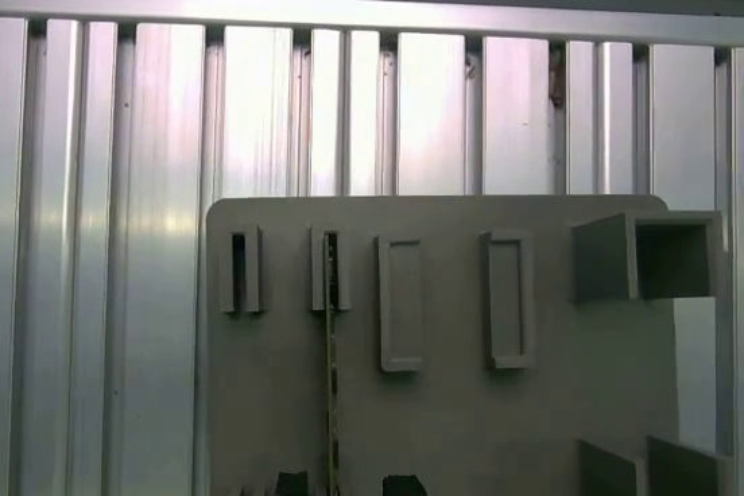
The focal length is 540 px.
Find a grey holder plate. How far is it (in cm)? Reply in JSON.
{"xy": [479, 374], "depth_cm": 23.1}
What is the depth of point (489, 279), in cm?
22.6
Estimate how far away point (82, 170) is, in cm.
23.8
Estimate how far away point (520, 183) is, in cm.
24.3
